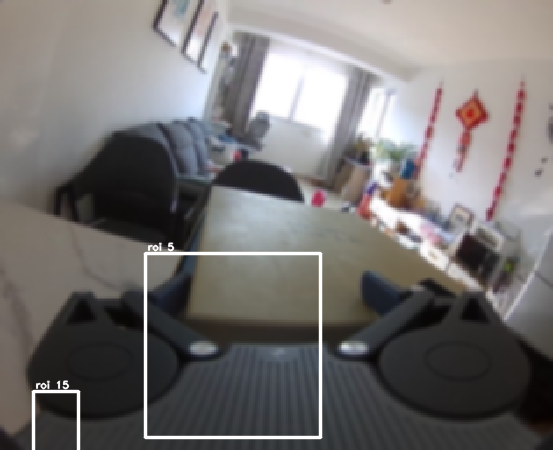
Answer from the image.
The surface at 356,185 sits fourteen feet from the camera.
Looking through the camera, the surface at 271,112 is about fifteen feet away.
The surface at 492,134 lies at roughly six feet from the camera.
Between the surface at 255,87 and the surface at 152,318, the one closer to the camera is the surface at 152,318.
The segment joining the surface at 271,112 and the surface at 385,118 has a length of seven feet.
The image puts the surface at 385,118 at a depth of thirteen feet.
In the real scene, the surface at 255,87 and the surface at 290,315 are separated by fifteen feet, point to point.
